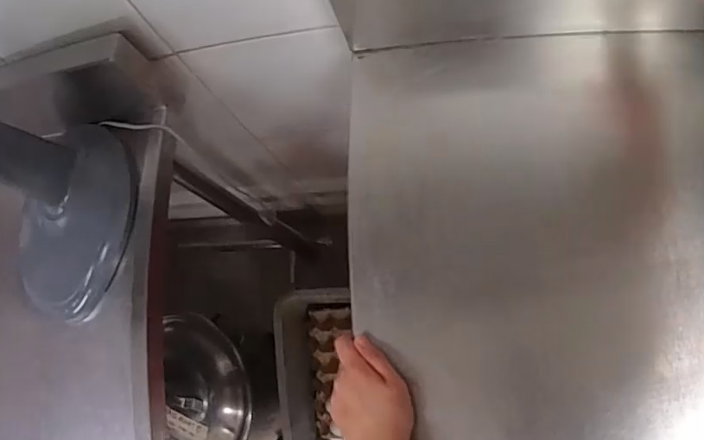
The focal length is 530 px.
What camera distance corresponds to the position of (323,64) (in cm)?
68.7

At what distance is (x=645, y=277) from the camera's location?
18.50 inches

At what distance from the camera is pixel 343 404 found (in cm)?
49.7

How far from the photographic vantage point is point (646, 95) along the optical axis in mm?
640

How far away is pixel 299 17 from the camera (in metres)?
0.572

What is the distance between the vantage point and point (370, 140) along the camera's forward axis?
0.597 metres
